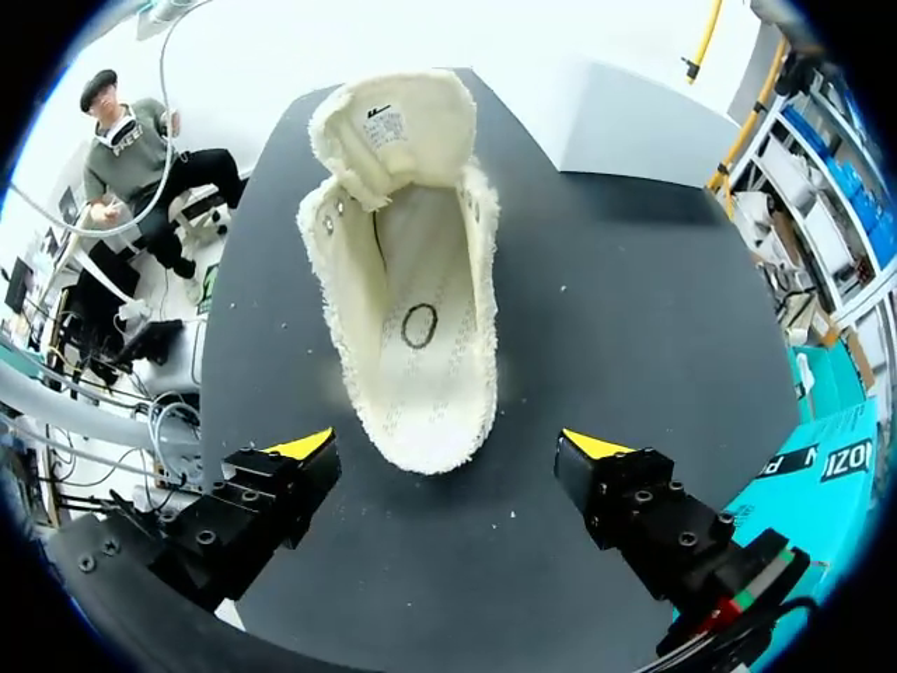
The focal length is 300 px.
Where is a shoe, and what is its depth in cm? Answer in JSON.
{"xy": [407, 281], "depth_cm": 20.7}
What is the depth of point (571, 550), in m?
0.15
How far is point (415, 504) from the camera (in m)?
0.16
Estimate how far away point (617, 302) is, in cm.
21.5
